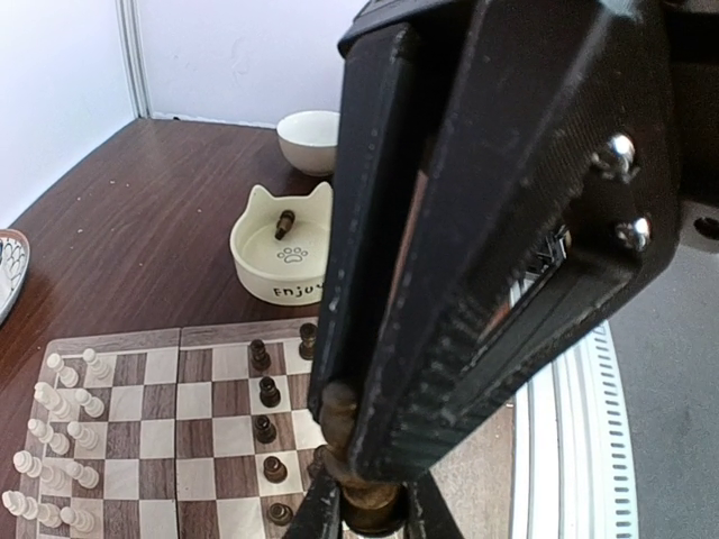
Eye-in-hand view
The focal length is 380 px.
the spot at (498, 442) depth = 28.1cm
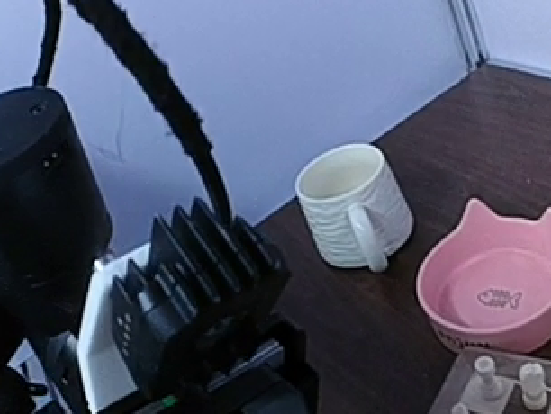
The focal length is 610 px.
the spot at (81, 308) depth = 22.1cm
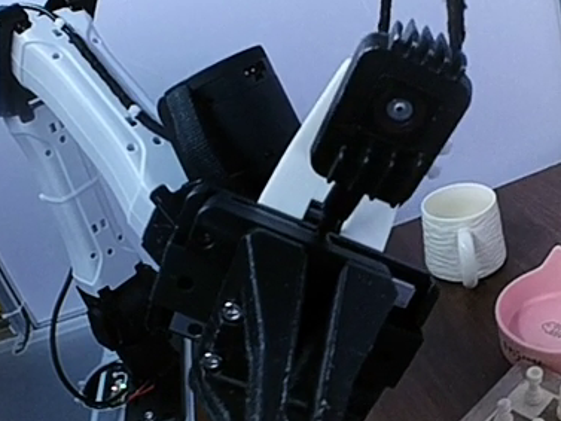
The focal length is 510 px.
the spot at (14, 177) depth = 66.6cm
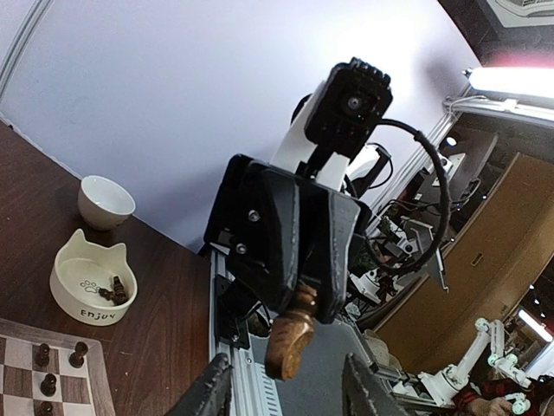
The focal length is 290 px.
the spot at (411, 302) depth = 273.1cm
